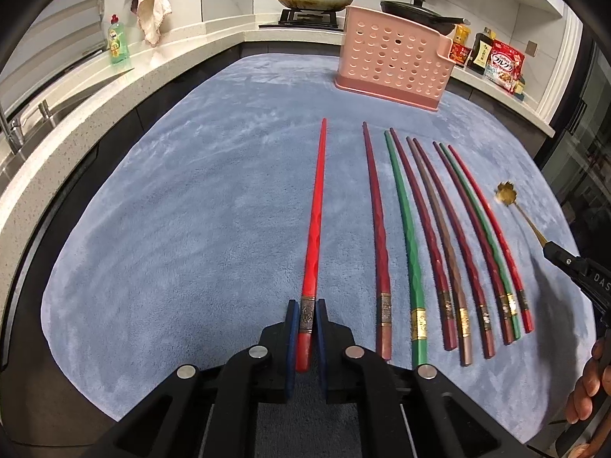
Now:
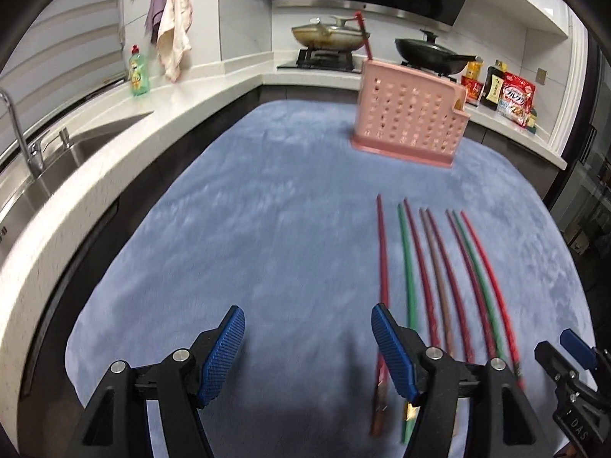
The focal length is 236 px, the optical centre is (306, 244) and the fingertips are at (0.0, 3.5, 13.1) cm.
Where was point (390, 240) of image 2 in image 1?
[379, 159]
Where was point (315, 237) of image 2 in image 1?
[302, 154]
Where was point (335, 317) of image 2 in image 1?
[327, 225]
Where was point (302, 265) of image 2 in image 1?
[288, 177]
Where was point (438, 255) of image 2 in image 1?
[429, 178]
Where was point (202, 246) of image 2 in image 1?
[182, 169]
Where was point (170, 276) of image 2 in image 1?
[148, 200]
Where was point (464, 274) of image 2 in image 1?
[458, 199]
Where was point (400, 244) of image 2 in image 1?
[389, 164]
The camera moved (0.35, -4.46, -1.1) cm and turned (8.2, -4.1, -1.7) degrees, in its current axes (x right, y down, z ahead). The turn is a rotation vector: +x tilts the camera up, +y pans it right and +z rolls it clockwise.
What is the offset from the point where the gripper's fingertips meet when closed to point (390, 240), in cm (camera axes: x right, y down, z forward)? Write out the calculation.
In image 1: (379, 159)
Lens distortion: too large to triangulate
Estimated depth ~ 22.3 cm
Right of the camera ~ 8.3 cm
Down from the camera ~ -0.5 cm
Offset = (right, down, depth) - fingertips = (8.3, -0.5, 22.3) - (0.0, 3.5, 13.1) = (8.3, -4.0, 9.2) cm
Is that point where the fingertips would close? no
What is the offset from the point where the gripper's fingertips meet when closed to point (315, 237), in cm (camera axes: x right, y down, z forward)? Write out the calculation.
In image 1: (302, 154)
Lens distortion: too large to triangulate
Estimated depth ~ 22.1 cm
Right of the camera = (x - centre x) * depth / focal length = (315 - 306) * 22.1 / 236 = 0.8 cm
Down from the camera = (y - centre y) * depth / focal length = (237 - 244) * 22.1 / 236 = -0.7 cm
Offset = (right, down, depth) - fingertips = (0.8, -0.7, 22.1) - (0.0, 3.5, 13.1) = (0.8, -4.2, 9.0) cm
Is that point where the fingertips would close? no
